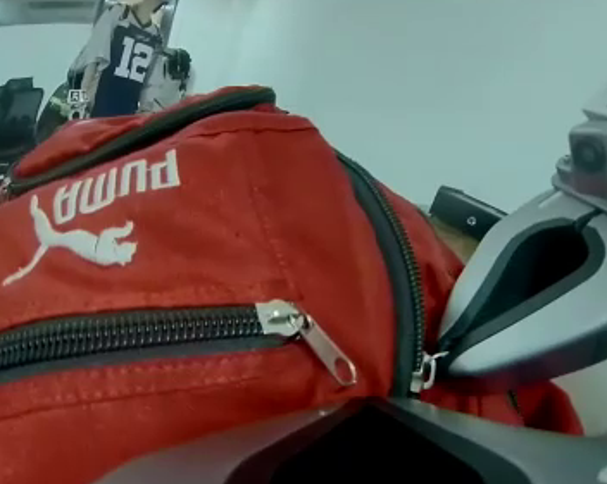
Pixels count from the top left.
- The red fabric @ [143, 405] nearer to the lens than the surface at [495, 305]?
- Yep
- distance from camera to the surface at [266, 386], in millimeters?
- Around 83mm.
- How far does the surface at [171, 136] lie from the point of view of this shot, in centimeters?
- Approximately 14.0cm.
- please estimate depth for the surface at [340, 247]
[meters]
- That's 0.125m.
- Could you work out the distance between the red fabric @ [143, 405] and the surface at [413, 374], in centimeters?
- approx 10.6cm
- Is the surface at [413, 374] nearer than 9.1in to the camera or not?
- Yep
